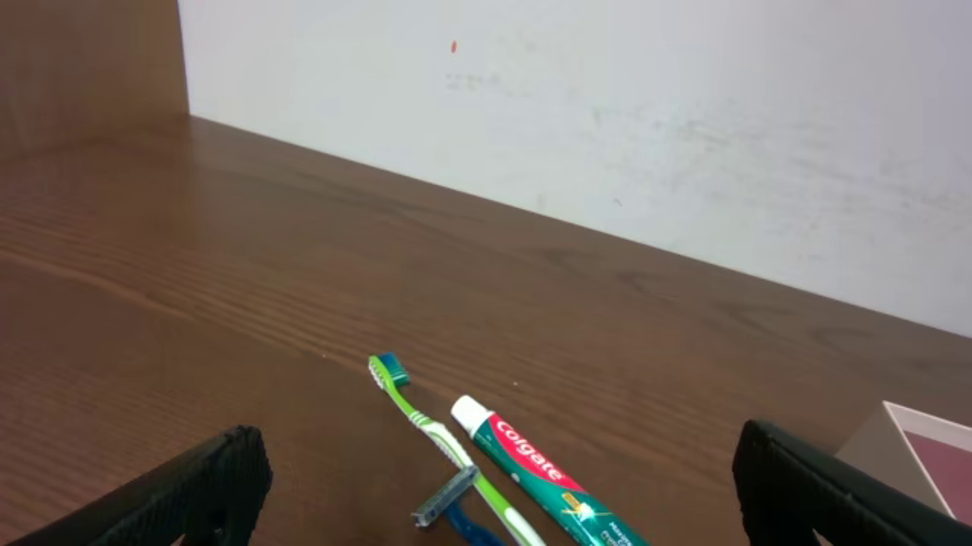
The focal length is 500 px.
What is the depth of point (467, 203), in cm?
60.6
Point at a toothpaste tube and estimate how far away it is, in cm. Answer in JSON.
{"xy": [599, 522], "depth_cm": 25.9}
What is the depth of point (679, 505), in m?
0.30
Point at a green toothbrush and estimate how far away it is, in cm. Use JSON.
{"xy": [386, 369], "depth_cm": 32.8}
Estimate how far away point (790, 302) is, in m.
0.56
